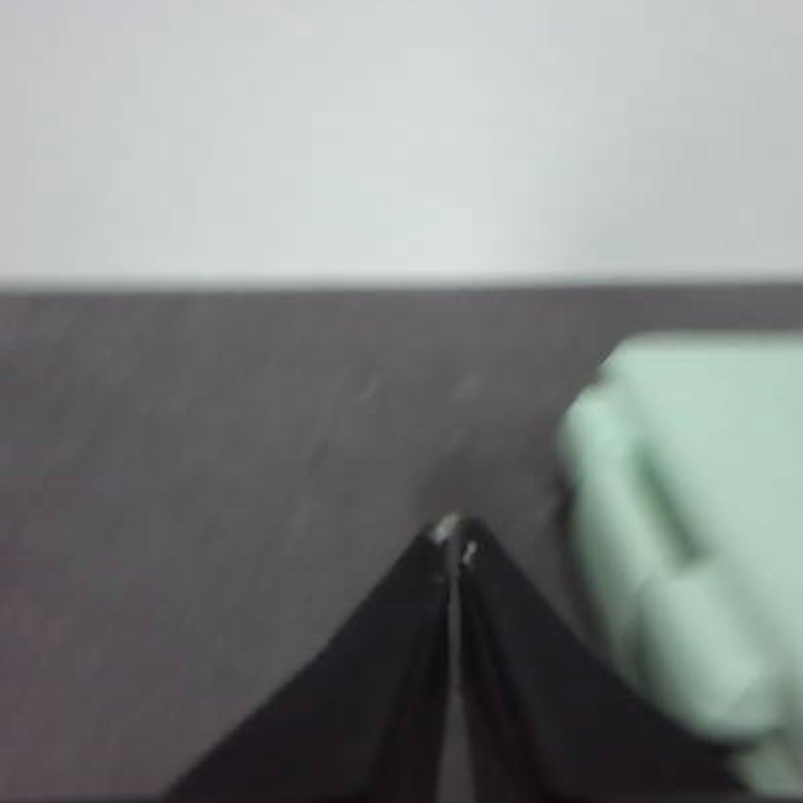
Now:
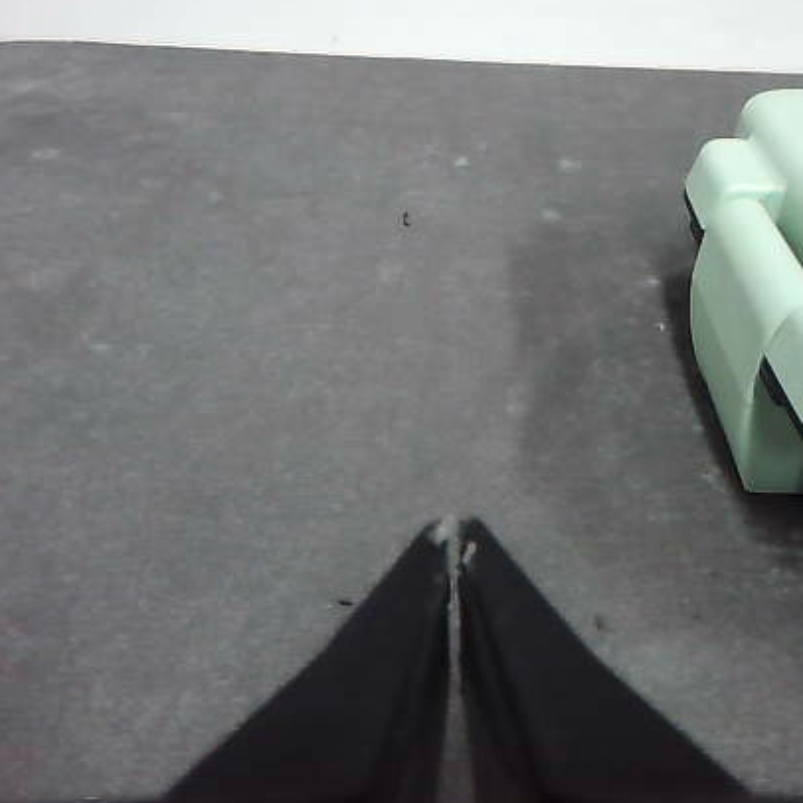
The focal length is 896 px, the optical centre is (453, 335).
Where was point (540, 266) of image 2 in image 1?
[445, 499]
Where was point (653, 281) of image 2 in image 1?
[547, 509]
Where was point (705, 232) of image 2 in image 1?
[576, 487]
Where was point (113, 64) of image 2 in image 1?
[36, 305]
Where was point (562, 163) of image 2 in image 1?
[461, 388]
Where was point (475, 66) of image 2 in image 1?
[379, 288]
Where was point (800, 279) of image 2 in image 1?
[657, 544]
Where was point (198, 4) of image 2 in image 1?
[118, 246]
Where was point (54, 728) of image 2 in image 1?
out of view
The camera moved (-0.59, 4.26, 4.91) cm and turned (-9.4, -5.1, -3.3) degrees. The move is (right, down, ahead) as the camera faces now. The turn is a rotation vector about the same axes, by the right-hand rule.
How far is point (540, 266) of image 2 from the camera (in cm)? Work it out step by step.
In image 1: (445, 499)
Lens distortion: small
Without the rotation = (445, 499) rotated by (9.4, 5.1, 3.3) degrees = (519, 352)
Disparity in y = 352 - 266 = 86 px
Pixels from centre = 352 - 335 = 17 px
Depth = (focal length · move down - pixels from centre · move ahead) / disparity = (896 · 4.26 - 17 · 4.91) / 86 = (3816.96 - 83.47) / 86 = 3733.49 / 86 = 43.4 cm
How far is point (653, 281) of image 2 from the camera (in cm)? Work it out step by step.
In image 1: (547, 509)
Lens distortion: small
Without the rotation = (547, 509) rotated by (9.4, 5.1, 3.3) degrees = (620, 368)
Disparity in y = 368 - 281 = 87 px
Pixels from centre = 368 - 335 = 33 px
Depth = (focal length · move down - pixels from centre · move ahead) / disparity = (896 · 4.26 - 33 · 4.91) / 87 = (3816.96 - 162.03) / 87 = 3654.93 / 87 = 42.0 cm
